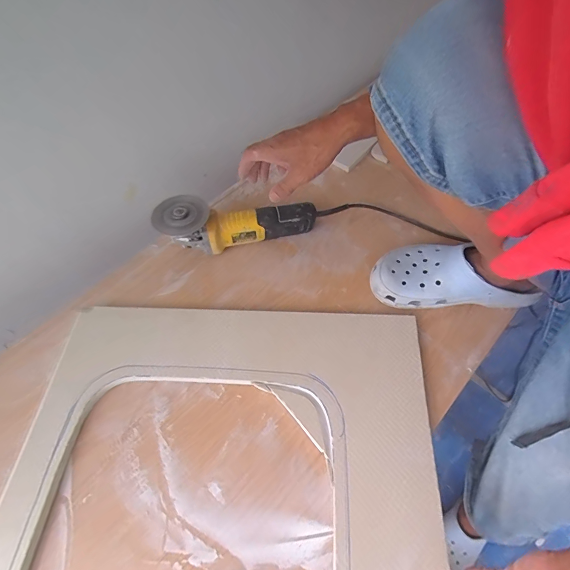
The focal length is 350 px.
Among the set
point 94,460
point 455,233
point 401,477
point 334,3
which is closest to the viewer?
point 401,477

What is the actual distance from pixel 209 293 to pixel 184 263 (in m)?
0.093

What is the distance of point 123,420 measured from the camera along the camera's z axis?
1.776 feet

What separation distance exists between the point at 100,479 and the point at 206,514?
164mm

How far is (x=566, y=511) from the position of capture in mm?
478

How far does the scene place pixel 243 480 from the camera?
0.489 m

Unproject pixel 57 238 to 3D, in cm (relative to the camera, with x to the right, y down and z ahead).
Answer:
(-43.2, -8.9, 66.4)

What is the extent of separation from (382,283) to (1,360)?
0.660 m

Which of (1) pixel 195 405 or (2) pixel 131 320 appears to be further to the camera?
(2) pixel 131 320

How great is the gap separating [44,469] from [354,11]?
122.5 centimetres

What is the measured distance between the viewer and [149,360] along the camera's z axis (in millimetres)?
568

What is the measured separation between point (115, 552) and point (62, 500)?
0.109m

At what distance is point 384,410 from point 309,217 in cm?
36.9

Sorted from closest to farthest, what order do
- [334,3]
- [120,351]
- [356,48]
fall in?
[120,351]
[334,3]
[356,48]

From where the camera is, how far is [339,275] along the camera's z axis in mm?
661

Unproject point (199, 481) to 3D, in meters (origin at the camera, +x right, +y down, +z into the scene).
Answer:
(-0.120, 0.275, 0.489)

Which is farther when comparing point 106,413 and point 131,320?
point 131,320

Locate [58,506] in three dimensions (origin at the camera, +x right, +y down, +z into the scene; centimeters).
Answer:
(-31.4, 30.7, 48.5)

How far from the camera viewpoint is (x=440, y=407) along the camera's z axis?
0.521 meters

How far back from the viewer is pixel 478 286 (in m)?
0.555

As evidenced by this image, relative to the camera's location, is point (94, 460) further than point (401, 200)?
No

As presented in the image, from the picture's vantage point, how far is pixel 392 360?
0.552 m

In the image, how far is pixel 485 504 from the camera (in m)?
0.537
